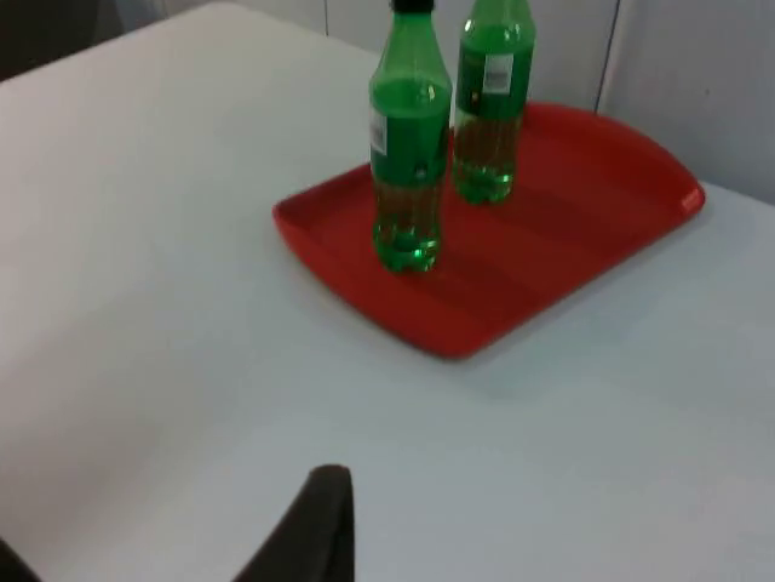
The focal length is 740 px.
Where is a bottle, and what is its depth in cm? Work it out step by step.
Pixel: (409, 87)
Endpoints: (371, 135), (448, 135)
Span in pixels = 448 - 371 = 77 px
Real span ≈ 5.9 cm
Depth = focal length * real span / span in pixels = 740 * 5.9 / 77 = 56.7 cm
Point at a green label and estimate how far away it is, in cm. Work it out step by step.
Pixel: (493, 81)
Endpoints: (458, 82), (528, 82)
Span in pixels = 528 - 458 = 70 px
Real span ≈ 6.0 cm
Depth = focal length * real span / span in pixels = 740 * 6.0 / 70 = 63.4 cm
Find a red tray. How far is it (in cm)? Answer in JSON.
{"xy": [601, 190], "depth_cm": 73.4}
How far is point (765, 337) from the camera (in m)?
0.588
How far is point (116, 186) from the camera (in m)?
0.748
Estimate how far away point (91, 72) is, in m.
0.935
